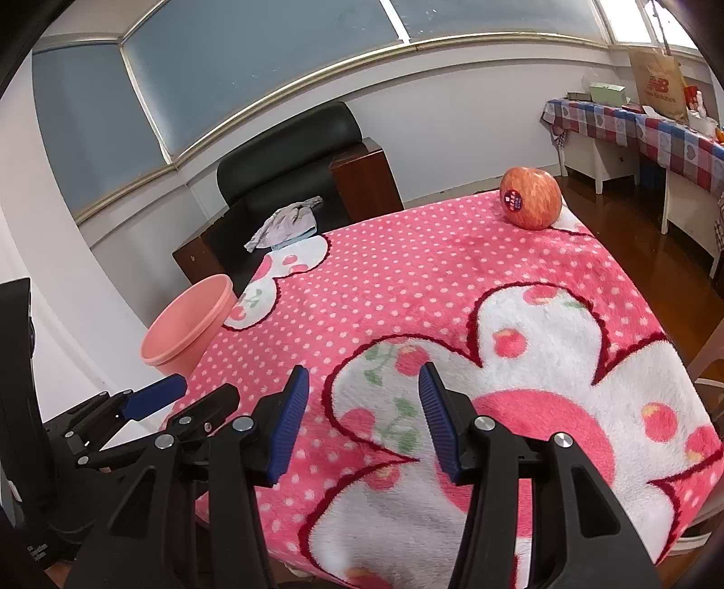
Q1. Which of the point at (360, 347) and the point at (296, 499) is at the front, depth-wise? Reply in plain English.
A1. Between the point at (360, 347) and the point at (296, 499), the one that comes first in depth is the point at (296, 499).

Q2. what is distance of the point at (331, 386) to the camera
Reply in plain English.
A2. From the look of it, the point at (331, 386) is 230 millimetres from the camera.

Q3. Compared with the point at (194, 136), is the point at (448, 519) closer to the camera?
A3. Yep

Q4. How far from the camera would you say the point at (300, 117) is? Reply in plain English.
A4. The camera sees the point at (300, 117) at a depth of 1208 millimetres.

